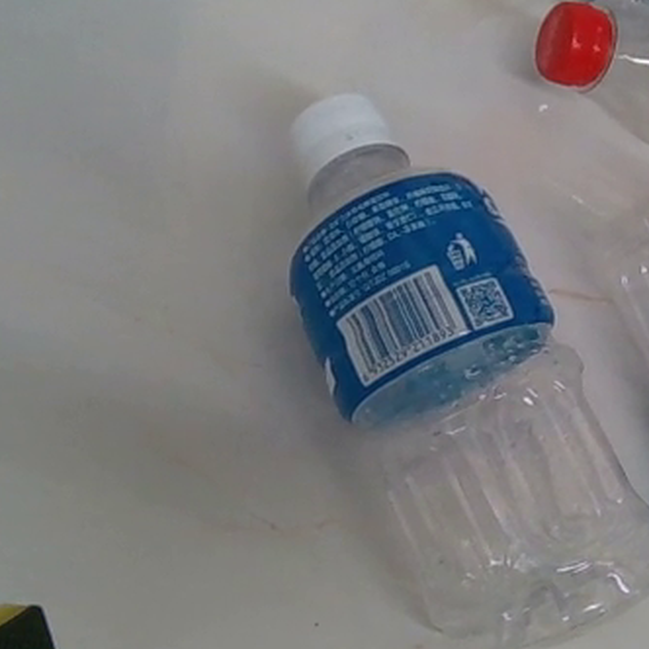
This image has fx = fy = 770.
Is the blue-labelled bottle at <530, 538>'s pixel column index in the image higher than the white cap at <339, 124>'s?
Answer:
yes
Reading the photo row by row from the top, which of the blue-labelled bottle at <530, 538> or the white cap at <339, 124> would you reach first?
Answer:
the white cap
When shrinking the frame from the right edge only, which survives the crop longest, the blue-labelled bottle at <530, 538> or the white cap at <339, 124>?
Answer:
the white cap
